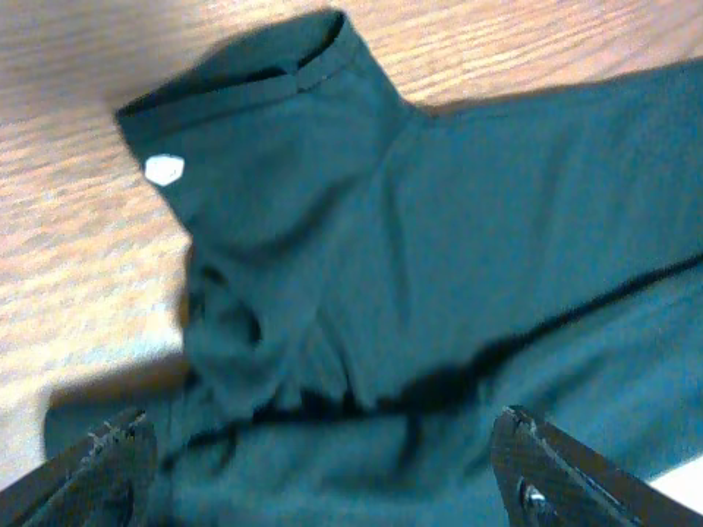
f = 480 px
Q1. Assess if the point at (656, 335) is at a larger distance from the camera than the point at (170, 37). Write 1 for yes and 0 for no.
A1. 1

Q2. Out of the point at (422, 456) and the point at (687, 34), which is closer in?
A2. point at (422, 456)

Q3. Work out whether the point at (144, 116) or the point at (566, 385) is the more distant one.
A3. point at (566, 385)

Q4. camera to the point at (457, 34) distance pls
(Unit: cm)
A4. 32.4

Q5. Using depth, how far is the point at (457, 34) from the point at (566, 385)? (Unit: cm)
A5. 25.4

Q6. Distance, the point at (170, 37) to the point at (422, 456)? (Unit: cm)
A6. 27.3

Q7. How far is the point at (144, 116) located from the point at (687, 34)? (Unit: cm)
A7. 43.0

